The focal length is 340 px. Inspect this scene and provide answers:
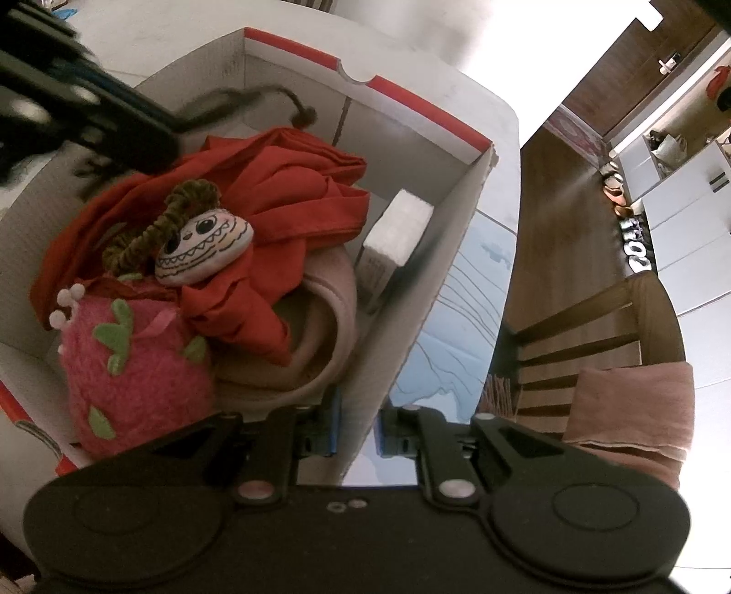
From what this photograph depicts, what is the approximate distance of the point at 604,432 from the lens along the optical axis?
359 mm

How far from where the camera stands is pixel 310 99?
0.215 meters

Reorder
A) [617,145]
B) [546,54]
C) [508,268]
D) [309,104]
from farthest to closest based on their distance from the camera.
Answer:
1. [617,145]
2. [546,54]
3. [508,268]
4. [309,104]

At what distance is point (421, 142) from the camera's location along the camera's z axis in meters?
0.211

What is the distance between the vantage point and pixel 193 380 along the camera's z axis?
128 millimetres

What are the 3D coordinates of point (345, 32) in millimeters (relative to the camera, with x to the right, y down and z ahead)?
(-30, -416, 373)

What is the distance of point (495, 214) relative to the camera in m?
0.322

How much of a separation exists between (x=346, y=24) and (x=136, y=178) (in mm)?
457

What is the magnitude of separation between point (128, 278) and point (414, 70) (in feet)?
1.453

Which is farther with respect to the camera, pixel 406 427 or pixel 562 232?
pixel 562 232

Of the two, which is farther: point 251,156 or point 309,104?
point 309,104

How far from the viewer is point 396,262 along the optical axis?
17.1 cm

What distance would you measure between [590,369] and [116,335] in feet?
1.880

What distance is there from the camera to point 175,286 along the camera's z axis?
131 millimetres

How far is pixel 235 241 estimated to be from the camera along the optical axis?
13.5 centimetres

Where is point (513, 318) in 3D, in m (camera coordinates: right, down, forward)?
(0.549, 0.020, 1.175)

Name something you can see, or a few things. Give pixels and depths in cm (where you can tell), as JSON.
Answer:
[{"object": "pink strawberry plush", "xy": [133, 360], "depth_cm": 10.7}, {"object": "small white carton", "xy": [392, 241], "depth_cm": 17.4}, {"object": "grinning doll", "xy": [200, 246], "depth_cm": 12.9}, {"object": "blue patterned mat", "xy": [457, 320], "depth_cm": 26.8}, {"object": "beige cloth", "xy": [319, 329], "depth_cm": 17.6}, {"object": "cable", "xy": [294, 99]}]

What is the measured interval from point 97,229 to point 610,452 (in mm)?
547
